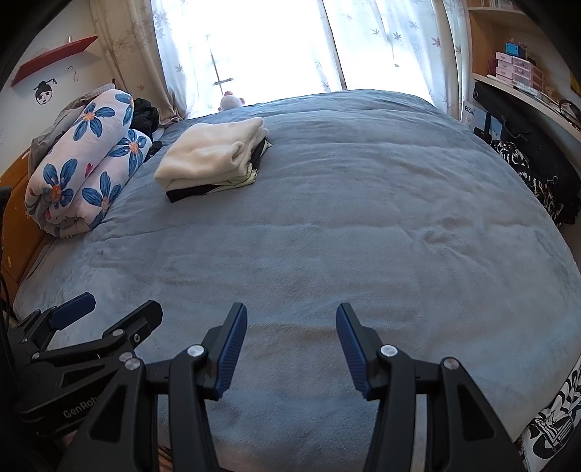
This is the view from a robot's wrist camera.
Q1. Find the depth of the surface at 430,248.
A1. From the viewpoint of this photo, the surface at 430,248 is 30.8 cm away.

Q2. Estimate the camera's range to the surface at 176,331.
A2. The z-distance from the camera to the surface at 176,331 is 28.2 cm.

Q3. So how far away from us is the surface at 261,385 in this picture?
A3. Measured from the camera, the surface at 261,385 is 21.6 cm away.

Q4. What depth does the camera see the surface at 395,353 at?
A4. Seen from the camera, the surface at 395,353 lies at a depth of 7.5 cm.

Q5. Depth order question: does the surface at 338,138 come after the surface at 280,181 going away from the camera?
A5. Yes.

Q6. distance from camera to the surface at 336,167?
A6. The range from the camera to the surface at 336,167 is 49.5 cm.

